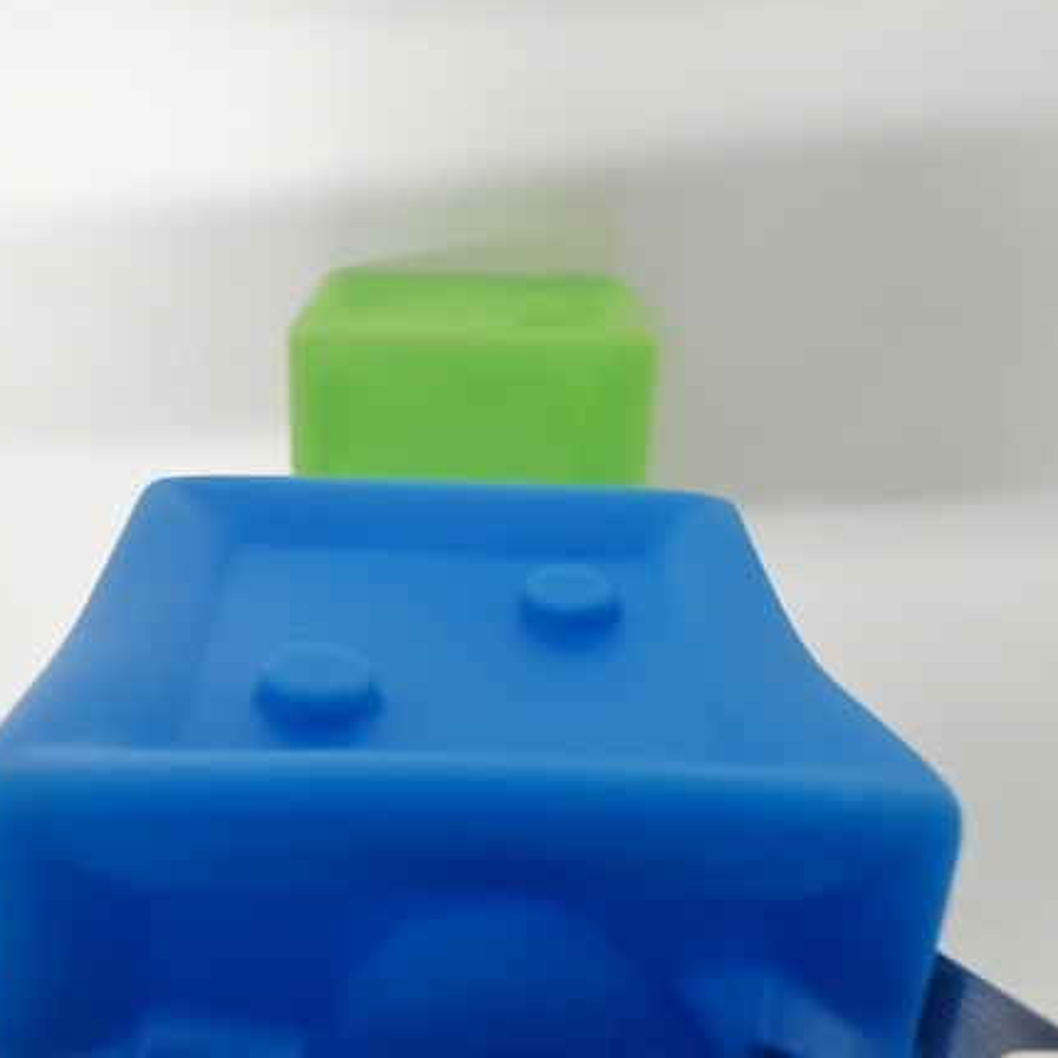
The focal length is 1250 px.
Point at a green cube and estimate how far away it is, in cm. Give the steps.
Pixel: (428, 376)
Edge pixels: (292, 371), (650, 382)
Span in pixels = sqrt((650 - 292)**2 + (382 - 371)**2) = 358 px
True span ~ 5.2 cm
Distance from the camera = focal length * true span / span in pixels = 1250 * 5.2 / 358 = 18.2 cm
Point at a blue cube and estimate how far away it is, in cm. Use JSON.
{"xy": [295, 821], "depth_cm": 7.1}
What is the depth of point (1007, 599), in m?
0.249
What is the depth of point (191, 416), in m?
0.240
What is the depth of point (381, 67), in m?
0.221
